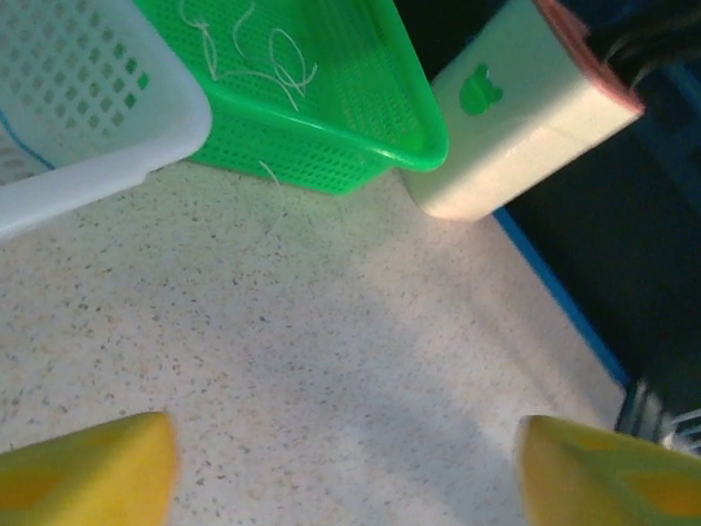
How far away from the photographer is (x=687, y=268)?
1.903ft

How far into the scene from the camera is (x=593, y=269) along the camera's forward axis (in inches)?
25.25

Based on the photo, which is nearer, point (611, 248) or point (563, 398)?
point (563, 398)

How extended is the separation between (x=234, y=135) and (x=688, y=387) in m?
0.612

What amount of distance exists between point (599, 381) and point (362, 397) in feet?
1.175

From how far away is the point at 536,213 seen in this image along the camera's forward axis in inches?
26.16

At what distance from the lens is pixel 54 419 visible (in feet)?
0.774

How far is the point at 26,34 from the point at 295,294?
227 mm

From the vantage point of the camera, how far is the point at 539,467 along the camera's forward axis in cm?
8.7

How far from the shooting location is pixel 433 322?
17.73 inches

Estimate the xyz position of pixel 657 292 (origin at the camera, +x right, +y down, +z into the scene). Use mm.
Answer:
(367, 35, 605)

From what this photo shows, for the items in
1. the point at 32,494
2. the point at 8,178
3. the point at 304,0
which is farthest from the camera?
the point at 304,0

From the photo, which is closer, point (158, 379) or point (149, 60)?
point (149, 60)

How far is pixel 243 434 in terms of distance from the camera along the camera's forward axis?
0.951ft

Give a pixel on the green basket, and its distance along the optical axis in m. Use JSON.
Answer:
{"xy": [365, 104], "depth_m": 0.486}

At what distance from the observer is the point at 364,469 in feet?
1.078

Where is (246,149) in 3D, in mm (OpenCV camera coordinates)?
(-73, -79, 349)

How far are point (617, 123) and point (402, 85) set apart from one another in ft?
0.656
